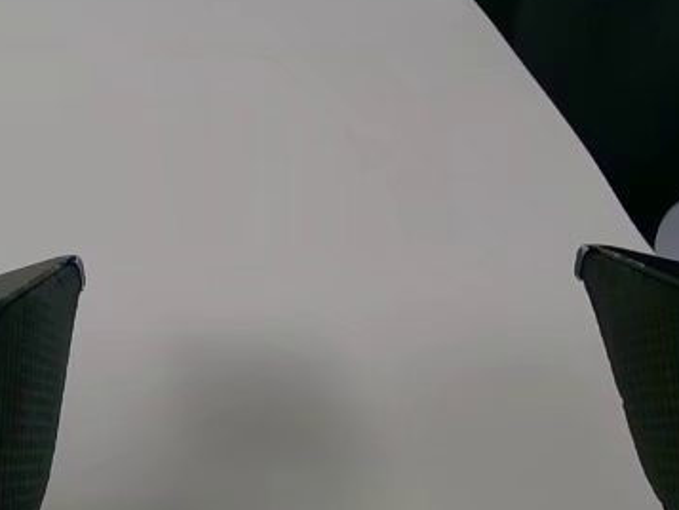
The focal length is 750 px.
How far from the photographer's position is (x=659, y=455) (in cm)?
9.0

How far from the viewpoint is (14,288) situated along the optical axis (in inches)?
3.07

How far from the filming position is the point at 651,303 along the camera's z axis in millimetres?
91

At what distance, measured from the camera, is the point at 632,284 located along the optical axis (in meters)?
0.095

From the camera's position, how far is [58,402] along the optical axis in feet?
0.302
